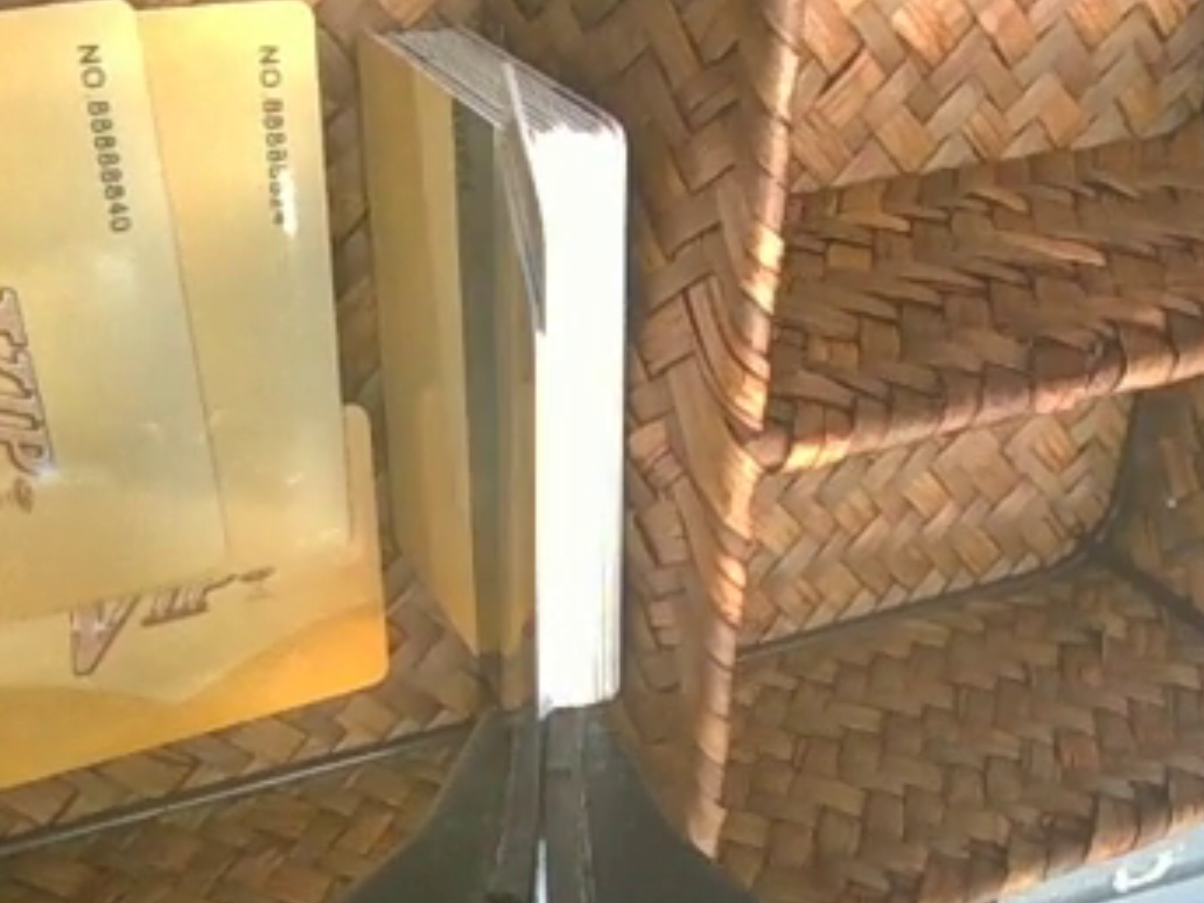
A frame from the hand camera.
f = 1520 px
How much is the width of the gold VIP card at x=239, y=110? (in mm) A rough figure will do. Return JSON.
=> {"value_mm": 20}
How much does the gold VIP card at x=239, y=110 measure along its longest side? (in mm) A rough figure will do. Return JSON.
=> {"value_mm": 81}
nearer the camera? the gold VIP card at x=239, y=110 or the brown woven basket at x=1104, y=5
Return JSON.
=> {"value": "gold VIP card"}
